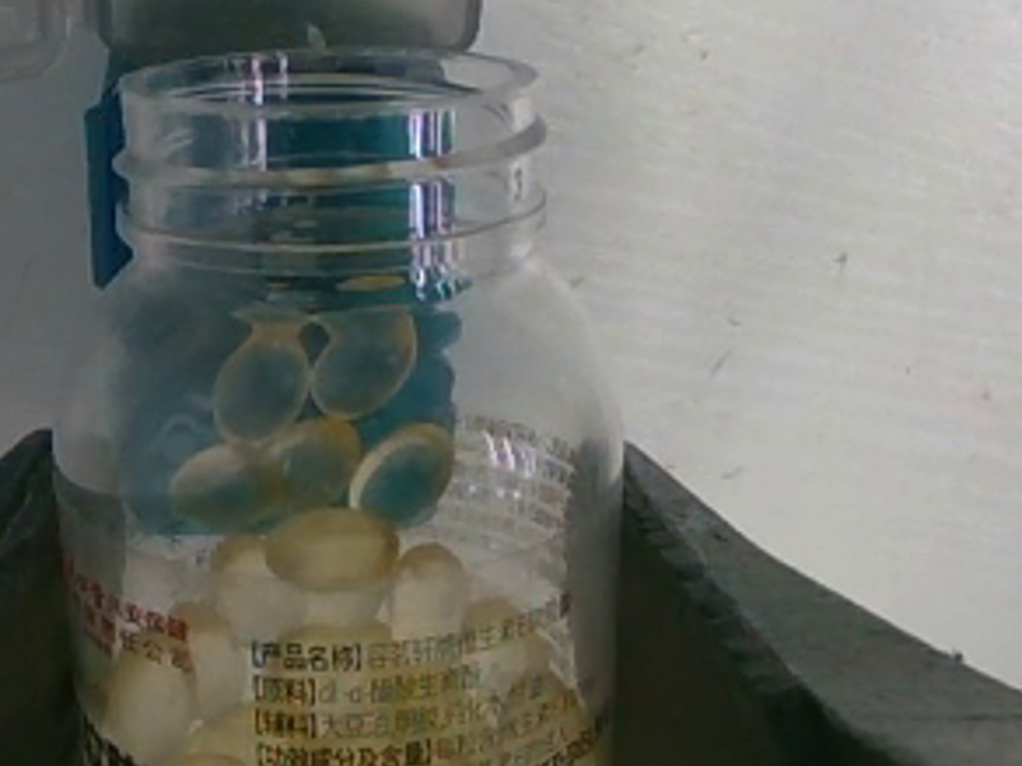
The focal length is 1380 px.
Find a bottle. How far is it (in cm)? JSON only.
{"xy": [337, 442], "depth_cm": 10.1}
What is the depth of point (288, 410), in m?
0.101
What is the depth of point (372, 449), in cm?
10.1
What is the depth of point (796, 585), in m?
0.098
